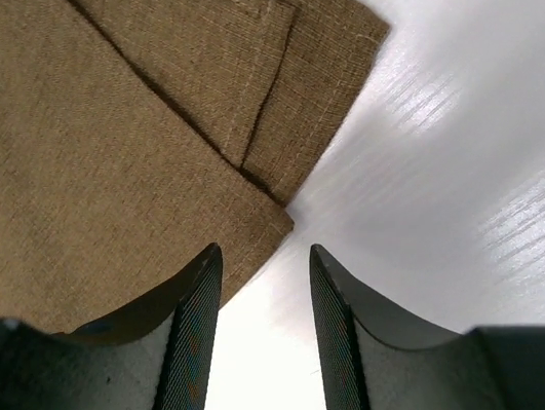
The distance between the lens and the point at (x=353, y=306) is 9cm.
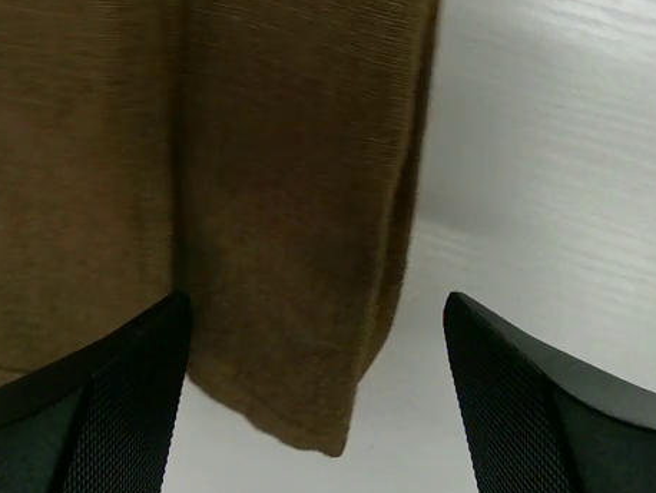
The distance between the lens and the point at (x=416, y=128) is 16cm.
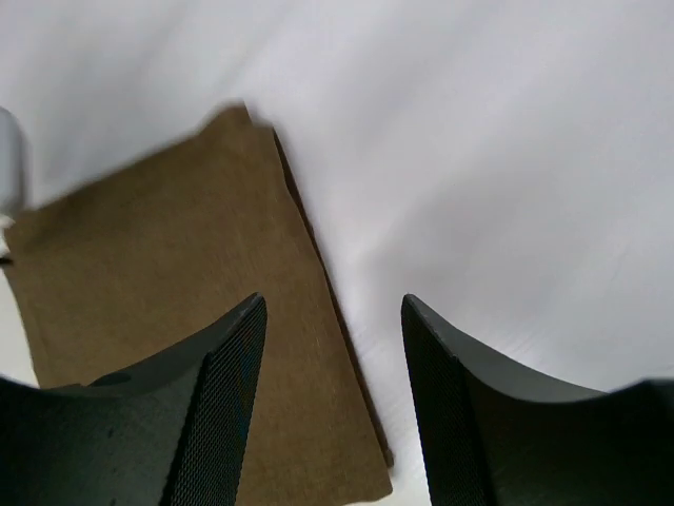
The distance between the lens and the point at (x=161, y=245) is 27cm.
